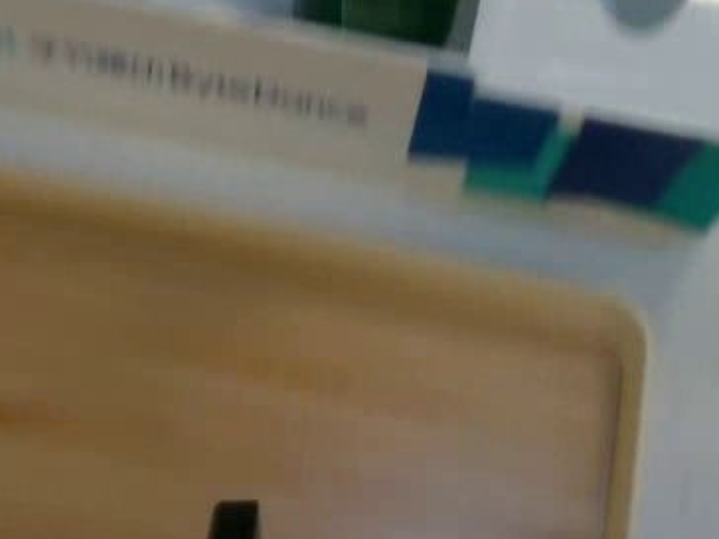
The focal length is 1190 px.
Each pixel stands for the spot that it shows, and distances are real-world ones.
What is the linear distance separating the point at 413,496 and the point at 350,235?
105 mm

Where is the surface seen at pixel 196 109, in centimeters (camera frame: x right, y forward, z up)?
(-6.2, 45.8, 6.1)

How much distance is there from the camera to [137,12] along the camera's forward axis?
1.362 feet

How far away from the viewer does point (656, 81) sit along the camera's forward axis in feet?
1.386

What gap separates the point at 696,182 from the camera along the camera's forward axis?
443mm

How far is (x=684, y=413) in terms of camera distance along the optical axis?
452 millimetres

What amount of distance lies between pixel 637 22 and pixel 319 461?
0.192 m

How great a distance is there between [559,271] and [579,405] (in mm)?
53

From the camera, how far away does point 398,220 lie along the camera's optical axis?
47.1 centimetres

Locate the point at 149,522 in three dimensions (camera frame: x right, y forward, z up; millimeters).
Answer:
(-75, 422, -91)

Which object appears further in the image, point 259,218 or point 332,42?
point 259,218

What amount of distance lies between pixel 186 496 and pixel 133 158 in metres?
0.138

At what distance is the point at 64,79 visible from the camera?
18.16 inches

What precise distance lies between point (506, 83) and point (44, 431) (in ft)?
0.678

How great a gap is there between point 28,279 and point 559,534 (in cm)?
22.0

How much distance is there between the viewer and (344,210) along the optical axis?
472 millimetres

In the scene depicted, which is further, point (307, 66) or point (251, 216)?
point (251, 216)

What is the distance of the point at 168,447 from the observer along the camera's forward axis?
0.432m

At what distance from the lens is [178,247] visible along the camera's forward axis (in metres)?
0.461

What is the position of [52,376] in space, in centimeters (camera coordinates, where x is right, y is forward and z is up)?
(-11.4, 43.9, -4.0)
